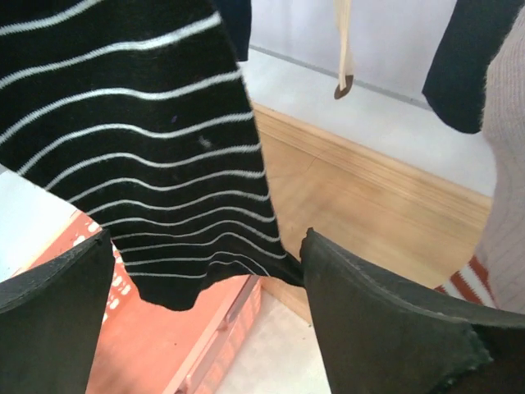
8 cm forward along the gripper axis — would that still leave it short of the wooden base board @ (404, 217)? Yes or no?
yes
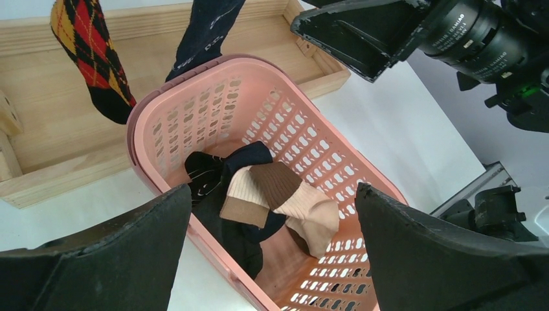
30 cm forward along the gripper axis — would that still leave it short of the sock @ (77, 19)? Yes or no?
no
